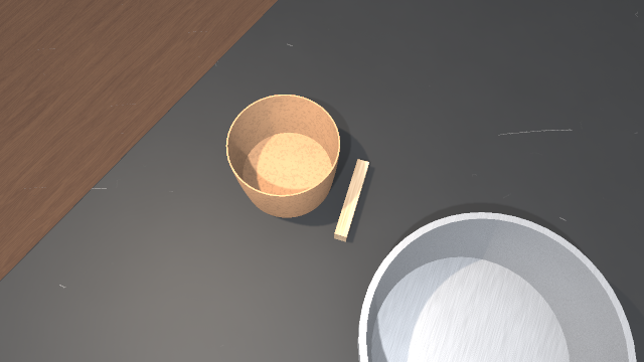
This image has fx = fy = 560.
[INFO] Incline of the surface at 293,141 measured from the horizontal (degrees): 0
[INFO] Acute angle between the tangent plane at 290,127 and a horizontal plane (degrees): 84
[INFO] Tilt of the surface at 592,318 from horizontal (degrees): 84
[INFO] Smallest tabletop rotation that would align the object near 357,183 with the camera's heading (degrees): 18
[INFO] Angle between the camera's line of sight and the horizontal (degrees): 67
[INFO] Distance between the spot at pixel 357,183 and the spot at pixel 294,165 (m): 0.060
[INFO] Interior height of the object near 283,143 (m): 0.057
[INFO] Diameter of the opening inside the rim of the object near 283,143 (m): 0.088
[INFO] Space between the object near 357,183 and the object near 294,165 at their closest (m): 0.015
